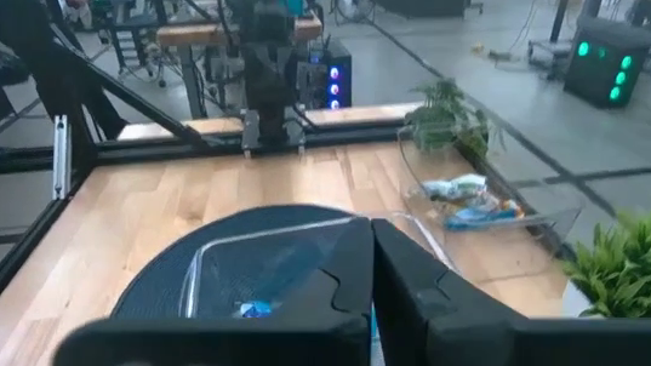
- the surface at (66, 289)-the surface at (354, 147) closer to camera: The surface at (66, 289)
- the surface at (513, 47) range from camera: 419 cm
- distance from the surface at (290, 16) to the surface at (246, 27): 7 cm
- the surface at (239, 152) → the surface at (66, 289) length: 38 cm
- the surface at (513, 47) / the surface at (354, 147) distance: 417 cm
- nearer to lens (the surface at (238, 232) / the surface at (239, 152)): The surface at (238, 232)
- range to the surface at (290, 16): 57 cm
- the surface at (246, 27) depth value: 58 cm
